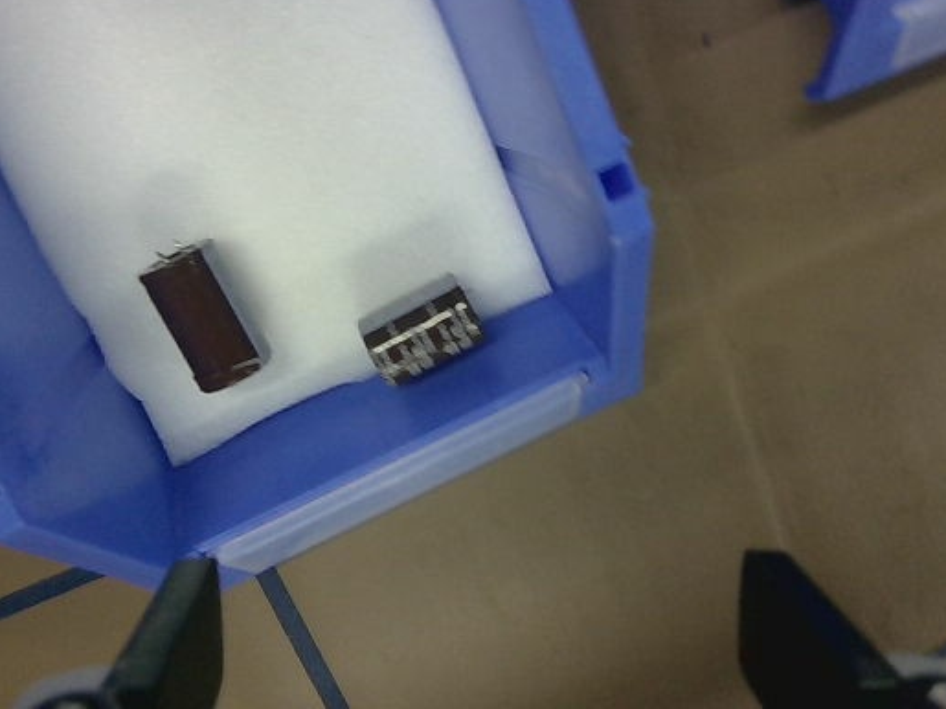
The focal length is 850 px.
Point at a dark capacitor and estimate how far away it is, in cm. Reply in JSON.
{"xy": [215, 342], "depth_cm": 32.5}
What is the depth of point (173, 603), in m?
0.128
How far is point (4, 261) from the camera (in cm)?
29.3
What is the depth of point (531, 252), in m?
0.352
